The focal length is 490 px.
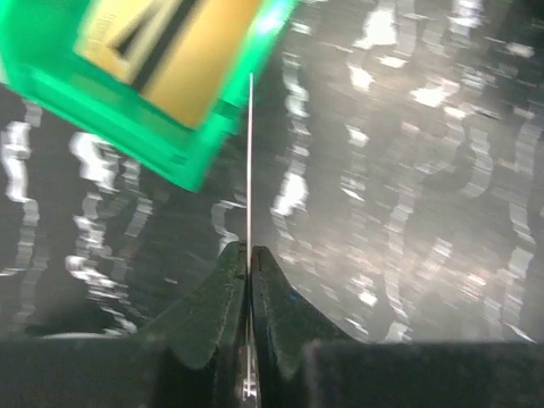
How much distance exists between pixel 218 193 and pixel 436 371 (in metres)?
0.28

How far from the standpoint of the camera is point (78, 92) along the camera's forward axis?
0.25 m

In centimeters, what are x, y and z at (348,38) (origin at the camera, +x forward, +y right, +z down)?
(28.3, 4.4, -9.6)

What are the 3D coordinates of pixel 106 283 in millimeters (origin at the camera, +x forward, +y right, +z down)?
(327, -111, 53)

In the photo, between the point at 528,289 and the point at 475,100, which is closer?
the point at 475,100

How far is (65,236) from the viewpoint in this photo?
0.32 metres

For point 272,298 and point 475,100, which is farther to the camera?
point 475,100

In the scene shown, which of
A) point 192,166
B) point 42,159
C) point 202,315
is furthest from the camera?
point 42,159

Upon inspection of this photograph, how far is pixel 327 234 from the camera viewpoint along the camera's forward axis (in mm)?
311

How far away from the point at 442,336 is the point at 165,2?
268mm

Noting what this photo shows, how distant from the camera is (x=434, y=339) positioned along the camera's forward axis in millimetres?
324

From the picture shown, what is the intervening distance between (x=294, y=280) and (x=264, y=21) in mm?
169

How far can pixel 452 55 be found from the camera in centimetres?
28.2

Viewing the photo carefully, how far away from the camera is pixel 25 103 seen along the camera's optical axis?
11.84 inches

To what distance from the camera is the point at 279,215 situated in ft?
1.02

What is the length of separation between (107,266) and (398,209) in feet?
0.63

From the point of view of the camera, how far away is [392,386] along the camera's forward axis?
0.03 metres

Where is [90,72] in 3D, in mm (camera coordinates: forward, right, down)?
(277, -104, -76)

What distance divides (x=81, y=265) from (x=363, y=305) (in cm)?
18.9

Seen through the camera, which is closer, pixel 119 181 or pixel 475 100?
pixel 475 100

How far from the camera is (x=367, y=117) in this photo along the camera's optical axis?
29.3 cm

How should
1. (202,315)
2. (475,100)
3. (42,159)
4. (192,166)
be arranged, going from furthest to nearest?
(42,159)
(475,100)
(192,166)
(202,315)

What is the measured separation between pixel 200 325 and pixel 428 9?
0.25m
